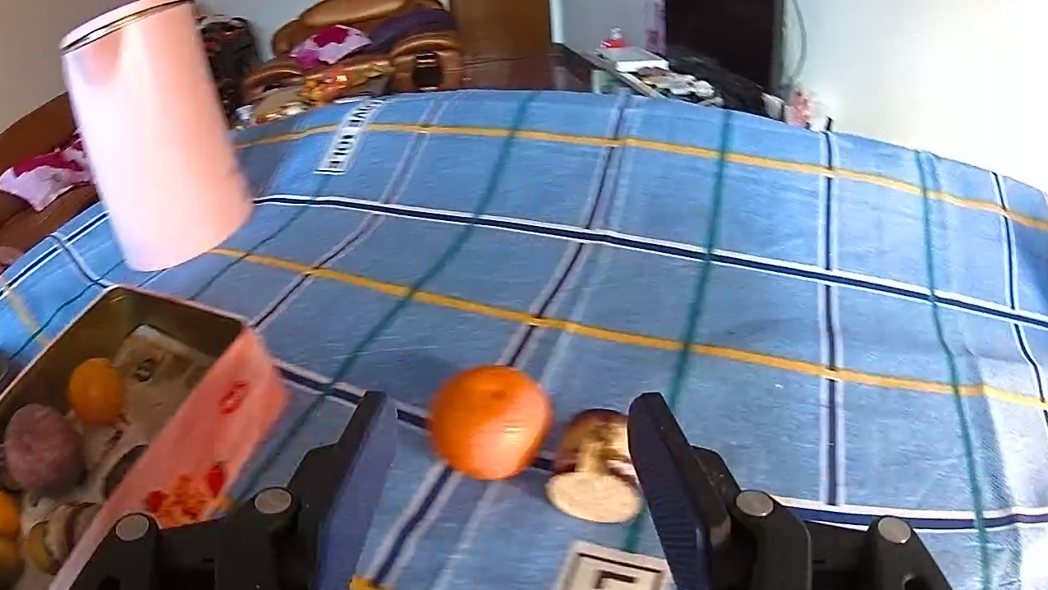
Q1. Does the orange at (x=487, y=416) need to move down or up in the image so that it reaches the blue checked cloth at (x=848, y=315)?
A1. Up.

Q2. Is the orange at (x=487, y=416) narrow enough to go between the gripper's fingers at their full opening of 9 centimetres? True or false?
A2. True.

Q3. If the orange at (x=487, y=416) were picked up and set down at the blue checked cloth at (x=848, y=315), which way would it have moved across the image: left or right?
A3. Right.

